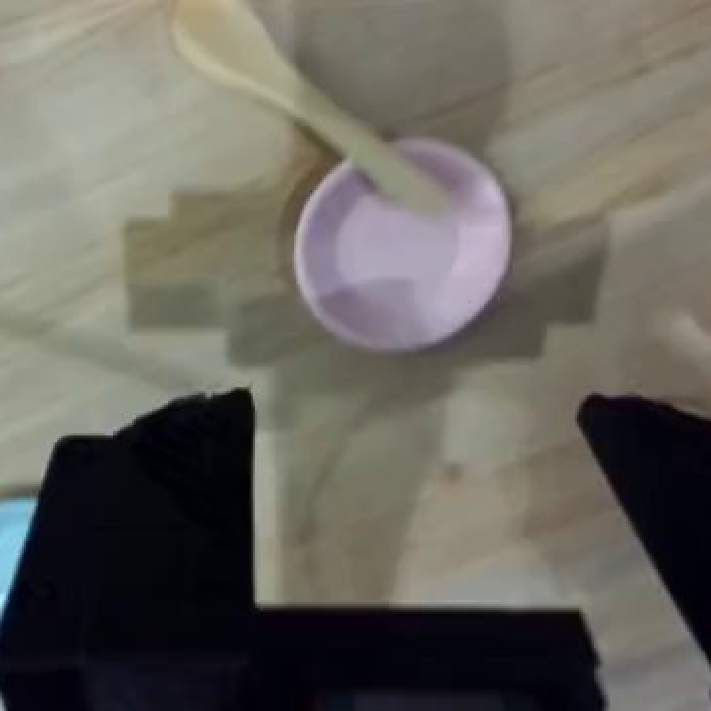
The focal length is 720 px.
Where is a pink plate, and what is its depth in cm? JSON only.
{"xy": [401, 269], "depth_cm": 27.2}
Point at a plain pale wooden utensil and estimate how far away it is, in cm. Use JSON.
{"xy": [226, 46], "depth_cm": 24.2}
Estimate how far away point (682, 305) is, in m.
0.293
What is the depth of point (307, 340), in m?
0.288
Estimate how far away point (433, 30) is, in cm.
24.4
